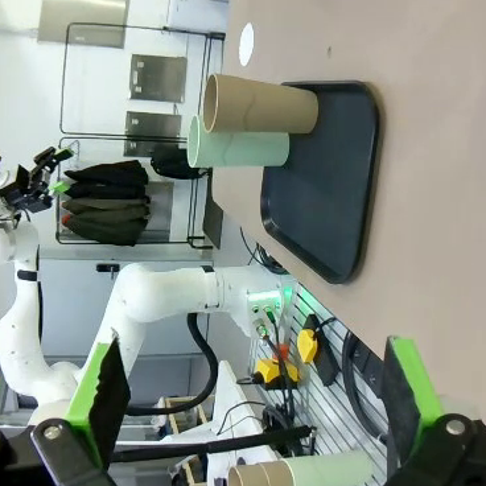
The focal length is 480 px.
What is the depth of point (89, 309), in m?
4.289
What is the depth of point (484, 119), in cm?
38.3
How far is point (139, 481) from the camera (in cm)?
327.7
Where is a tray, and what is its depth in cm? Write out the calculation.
Position in the image: (324, 184)
Edge pixels: (306, 265), (332, 82)
Apparent span = √((332 − 306)² + (265 − 82)²) = 185 px
True span ≈ 26.4 cm
Depth = focal length × true span ÷ apparent span = 480 × 26.4 ÷ 185 = 68.5 cm
